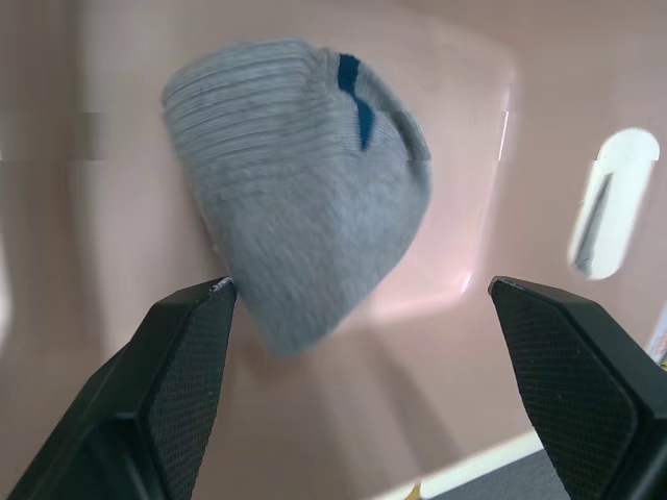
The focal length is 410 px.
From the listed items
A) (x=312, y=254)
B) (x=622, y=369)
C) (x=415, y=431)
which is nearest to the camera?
(x=622, y=369)

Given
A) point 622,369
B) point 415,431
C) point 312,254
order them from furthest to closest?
point 415,431, point 312,254, point 622,369

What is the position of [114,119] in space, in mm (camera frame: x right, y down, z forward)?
(-64, -37, 117)

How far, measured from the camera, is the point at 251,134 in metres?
0.097

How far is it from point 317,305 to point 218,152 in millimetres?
45

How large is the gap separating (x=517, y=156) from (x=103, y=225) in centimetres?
17.9

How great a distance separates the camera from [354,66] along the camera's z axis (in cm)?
11.3

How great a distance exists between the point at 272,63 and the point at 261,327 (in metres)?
0.065

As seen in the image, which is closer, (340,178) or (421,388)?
(340,178)

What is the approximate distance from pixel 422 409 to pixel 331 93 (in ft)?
0.369

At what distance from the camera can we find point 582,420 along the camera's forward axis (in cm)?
7.0

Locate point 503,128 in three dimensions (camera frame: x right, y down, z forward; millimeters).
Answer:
(81, -56, 193)

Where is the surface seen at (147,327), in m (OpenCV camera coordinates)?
(-0.032, 0.014, 0.069)

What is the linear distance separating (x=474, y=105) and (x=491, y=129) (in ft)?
0.052

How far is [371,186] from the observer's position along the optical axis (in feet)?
0.360

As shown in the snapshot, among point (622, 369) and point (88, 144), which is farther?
point (88, 144)

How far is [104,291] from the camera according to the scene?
5.02 inches

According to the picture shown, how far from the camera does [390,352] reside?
173 mm

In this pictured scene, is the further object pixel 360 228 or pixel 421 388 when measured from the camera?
pixel 421 388

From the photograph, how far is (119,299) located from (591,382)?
0.129 m

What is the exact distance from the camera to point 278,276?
0.097 metres

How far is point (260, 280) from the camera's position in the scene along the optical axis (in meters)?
0.096

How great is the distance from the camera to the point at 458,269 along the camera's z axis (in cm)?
20.4
